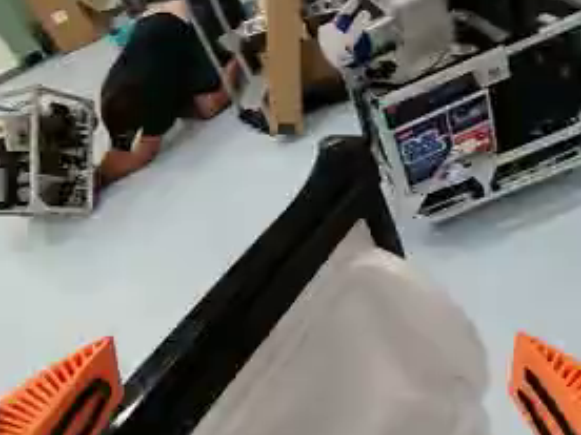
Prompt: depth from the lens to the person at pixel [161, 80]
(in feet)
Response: ~8.0 feet

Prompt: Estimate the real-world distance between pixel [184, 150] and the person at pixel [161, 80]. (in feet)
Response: ~1.2 feet

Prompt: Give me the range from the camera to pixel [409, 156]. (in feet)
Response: ~4.1 feet

